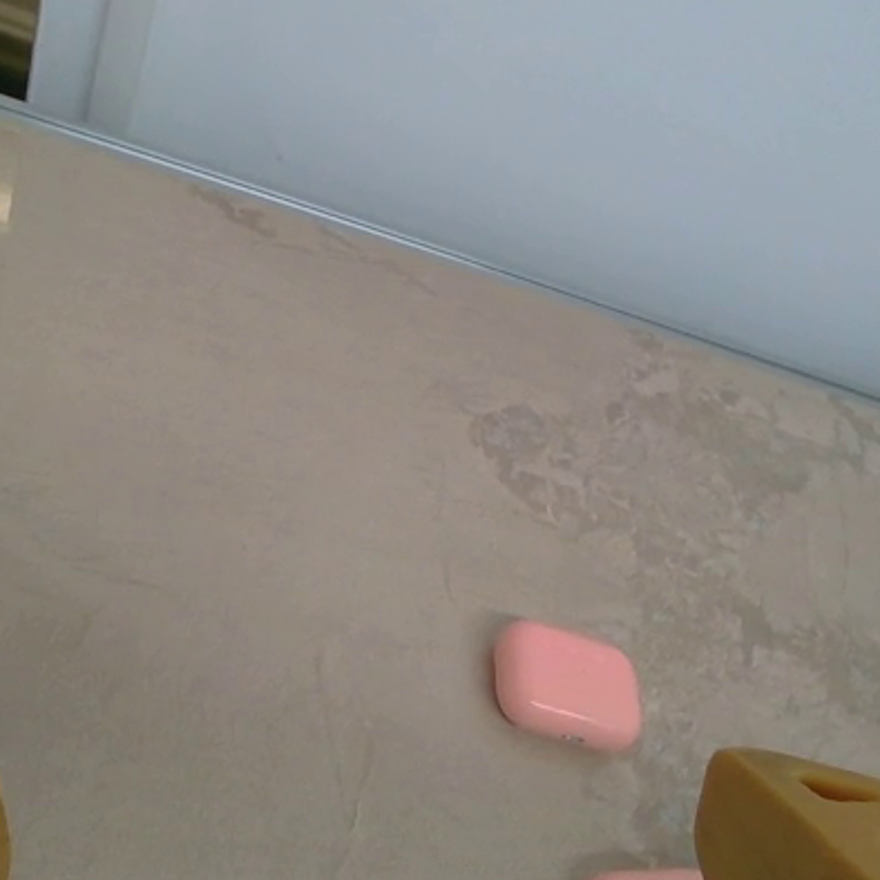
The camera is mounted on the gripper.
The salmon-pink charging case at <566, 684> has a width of 59 millimeters.
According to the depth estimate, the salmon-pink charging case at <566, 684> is 328 millimeters from the camera.
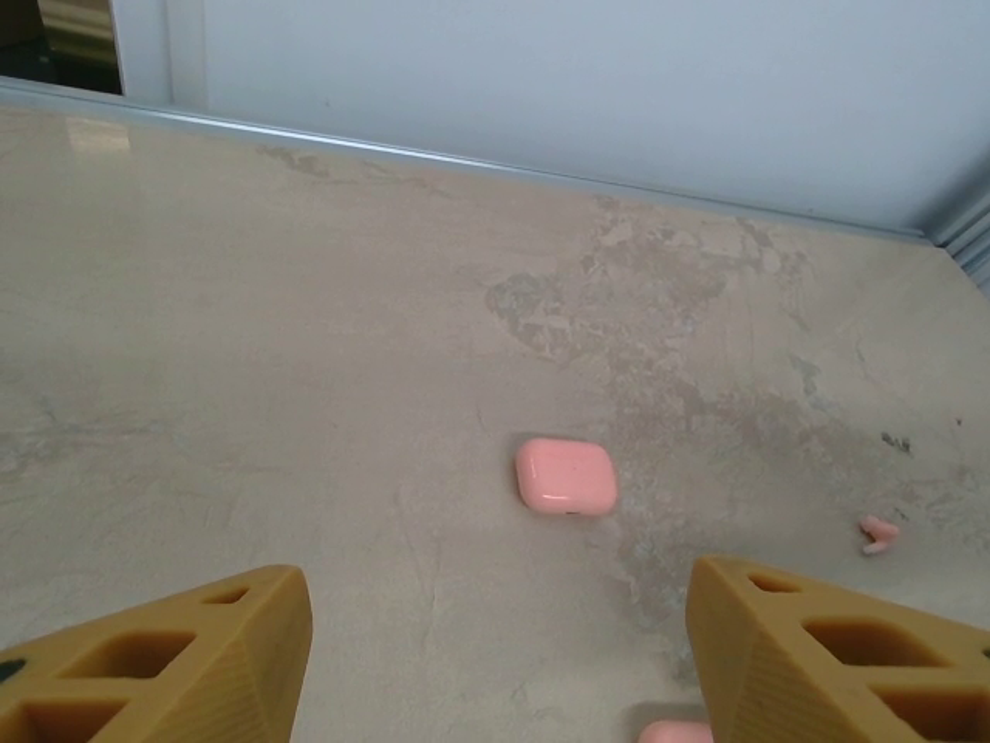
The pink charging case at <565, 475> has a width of 42 millimeters.
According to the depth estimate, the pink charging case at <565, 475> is 345 millimeters from the camera.
